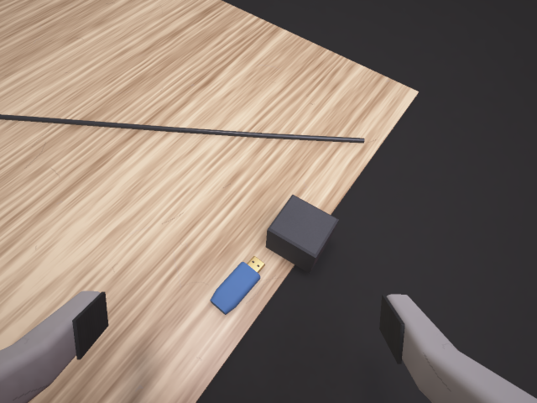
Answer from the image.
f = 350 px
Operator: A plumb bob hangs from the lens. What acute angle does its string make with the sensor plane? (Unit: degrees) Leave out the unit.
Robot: 59
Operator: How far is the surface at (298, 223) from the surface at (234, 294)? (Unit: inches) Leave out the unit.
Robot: 1.9
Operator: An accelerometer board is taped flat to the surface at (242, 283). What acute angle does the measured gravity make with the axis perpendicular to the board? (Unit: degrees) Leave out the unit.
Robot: 1
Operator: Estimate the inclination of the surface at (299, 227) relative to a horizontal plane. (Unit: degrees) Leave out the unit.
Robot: 0
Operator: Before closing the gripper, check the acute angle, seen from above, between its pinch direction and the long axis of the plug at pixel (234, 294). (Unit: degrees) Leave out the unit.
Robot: 52
